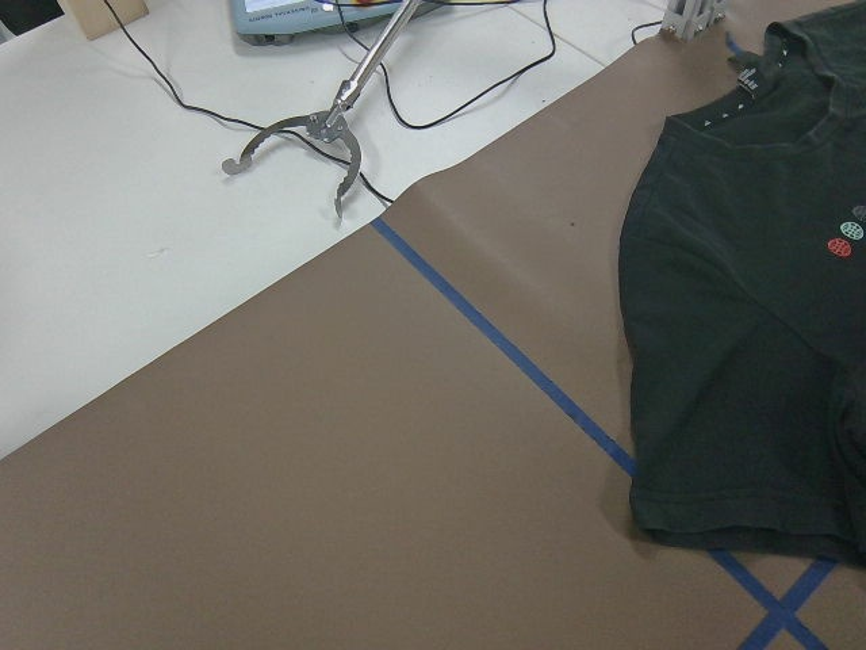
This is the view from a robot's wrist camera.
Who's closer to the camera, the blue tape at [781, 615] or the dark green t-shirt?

The blue tape.

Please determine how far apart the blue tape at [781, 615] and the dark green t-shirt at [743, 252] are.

Roughly 26.4 centimetres.

